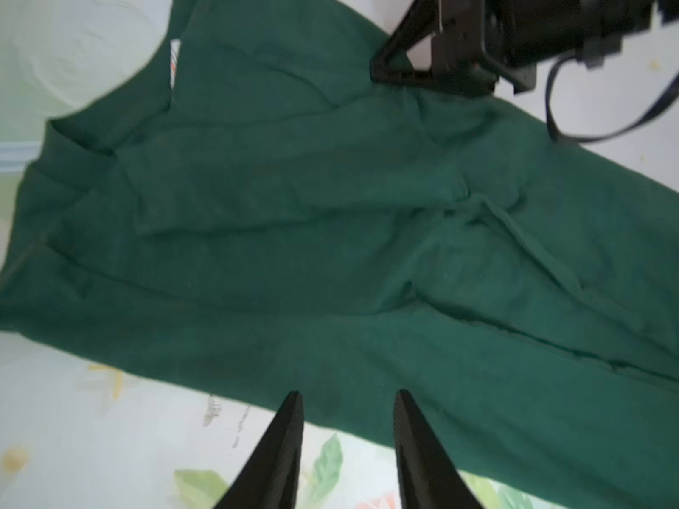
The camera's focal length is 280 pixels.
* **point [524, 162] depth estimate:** 0.22 m
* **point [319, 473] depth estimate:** 0.18 m
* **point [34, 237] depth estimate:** 0.18 m
